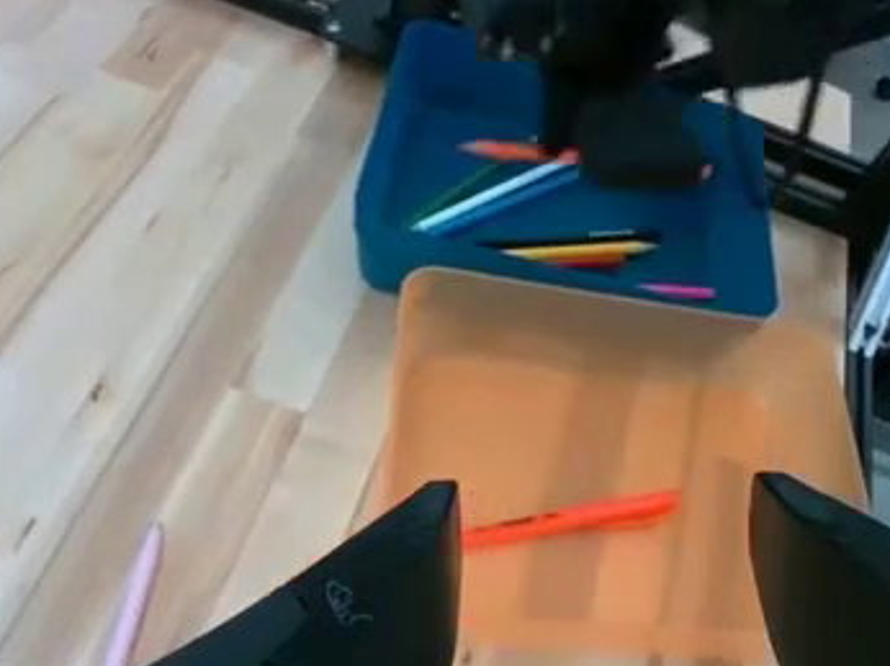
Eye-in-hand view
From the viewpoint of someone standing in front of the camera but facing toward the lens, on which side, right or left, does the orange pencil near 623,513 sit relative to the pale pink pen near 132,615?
left

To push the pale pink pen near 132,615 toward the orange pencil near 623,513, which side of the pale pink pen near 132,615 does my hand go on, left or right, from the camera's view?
left

